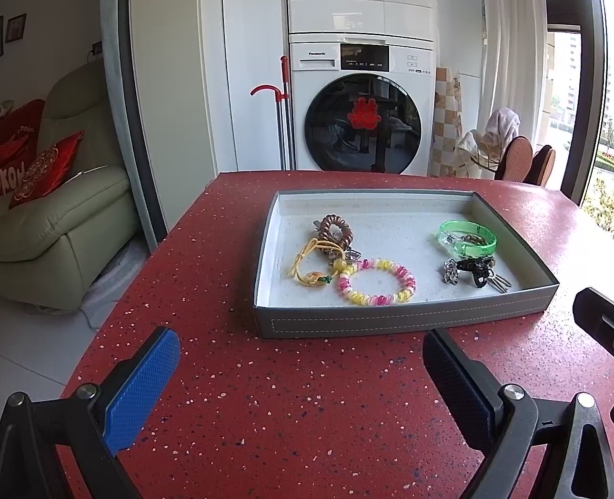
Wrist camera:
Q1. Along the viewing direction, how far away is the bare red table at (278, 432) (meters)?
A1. about 0.164m

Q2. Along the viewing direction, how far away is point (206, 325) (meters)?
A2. about 0.244m

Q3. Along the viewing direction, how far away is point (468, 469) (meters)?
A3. about 0.126m

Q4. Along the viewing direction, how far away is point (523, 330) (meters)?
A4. about 0.212m

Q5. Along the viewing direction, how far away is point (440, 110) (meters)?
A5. about 1.115m

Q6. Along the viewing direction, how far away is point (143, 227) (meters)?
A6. about 1.090m

